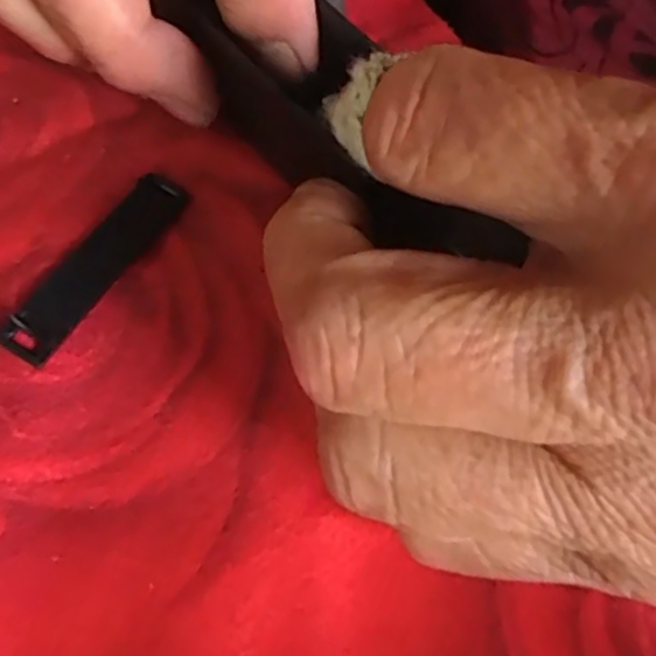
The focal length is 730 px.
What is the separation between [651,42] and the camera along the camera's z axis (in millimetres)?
160

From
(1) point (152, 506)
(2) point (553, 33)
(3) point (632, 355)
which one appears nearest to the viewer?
(3) point (632, 355)

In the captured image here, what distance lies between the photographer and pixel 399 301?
3.60 inches

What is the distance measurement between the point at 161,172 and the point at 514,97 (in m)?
0.092

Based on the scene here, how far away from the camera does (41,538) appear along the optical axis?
0.429 feet

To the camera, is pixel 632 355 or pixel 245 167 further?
pixel 245 167

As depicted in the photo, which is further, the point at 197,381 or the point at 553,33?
the point at 553,33

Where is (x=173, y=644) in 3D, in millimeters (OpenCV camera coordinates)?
(-24, 47, 123)

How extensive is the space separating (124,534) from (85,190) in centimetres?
7.0

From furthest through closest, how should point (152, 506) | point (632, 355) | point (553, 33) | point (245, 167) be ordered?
point (553, 33)
point (245, 167)
point (152, 506)
point (632, 355)

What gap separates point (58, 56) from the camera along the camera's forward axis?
0.478 feet

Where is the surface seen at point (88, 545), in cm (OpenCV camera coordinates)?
(-4.0, 3.4, 13.1)

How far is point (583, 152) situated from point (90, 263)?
10.0cm

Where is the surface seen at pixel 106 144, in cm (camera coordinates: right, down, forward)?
(-4.9, -4.2, 16.1)

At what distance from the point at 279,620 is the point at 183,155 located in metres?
0.094

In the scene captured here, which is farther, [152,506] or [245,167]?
[245,167]

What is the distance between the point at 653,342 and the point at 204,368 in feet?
0.279

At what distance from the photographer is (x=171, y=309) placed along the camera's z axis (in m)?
0.148

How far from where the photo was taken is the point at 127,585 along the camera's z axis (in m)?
0.128

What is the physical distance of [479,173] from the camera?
0.306ft

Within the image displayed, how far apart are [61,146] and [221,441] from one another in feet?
0.257

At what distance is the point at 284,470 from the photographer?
13.2cm

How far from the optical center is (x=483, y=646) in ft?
0.396
